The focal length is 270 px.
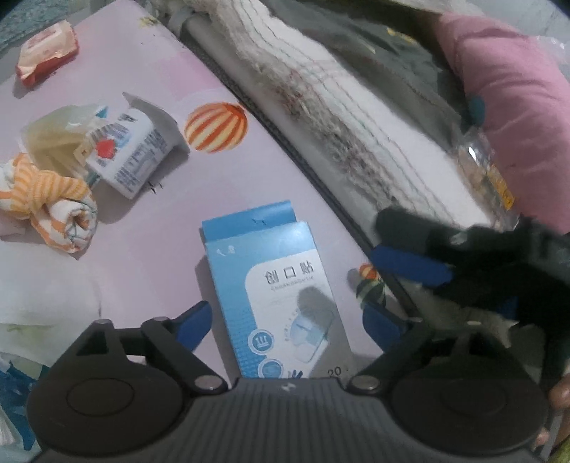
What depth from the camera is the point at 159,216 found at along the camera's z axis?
0.612ft

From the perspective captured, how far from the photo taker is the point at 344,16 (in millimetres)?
312

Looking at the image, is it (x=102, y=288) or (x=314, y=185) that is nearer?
(x=102, y=288)

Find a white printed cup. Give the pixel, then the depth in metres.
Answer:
[131, 152], 0.153 metres

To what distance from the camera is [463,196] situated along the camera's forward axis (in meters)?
0.21

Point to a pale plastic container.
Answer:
[53,135]

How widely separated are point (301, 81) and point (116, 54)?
275 millimetres

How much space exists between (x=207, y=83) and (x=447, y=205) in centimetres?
27.1

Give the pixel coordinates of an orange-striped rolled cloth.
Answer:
[53, 203]

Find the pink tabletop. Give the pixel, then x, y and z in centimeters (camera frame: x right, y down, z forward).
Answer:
(142, 249), at (-10.8, 0.6, 17.5)

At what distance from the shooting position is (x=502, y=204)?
0.21 metres

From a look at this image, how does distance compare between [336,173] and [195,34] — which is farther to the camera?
[195,34]

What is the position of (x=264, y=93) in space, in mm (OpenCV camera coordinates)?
(-24, -149, 235)

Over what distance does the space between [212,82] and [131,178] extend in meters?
0.16

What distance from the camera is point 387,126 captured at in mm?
211

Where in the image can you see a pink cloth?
(516, 106)

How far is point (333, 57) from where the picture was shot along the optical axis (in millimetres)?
230

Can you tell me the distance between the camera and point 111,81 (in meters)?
0.22

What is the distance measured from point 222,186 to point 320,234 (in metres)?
0.09

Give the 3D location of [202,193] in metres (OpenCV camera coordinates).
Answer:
(-0.068, -0.038, 0.201)

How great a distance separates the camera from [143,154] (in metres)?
0.16

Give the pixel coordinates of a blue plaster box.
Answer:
(281,295)

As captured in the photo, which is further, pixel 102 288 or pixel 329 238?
pixel 329 238
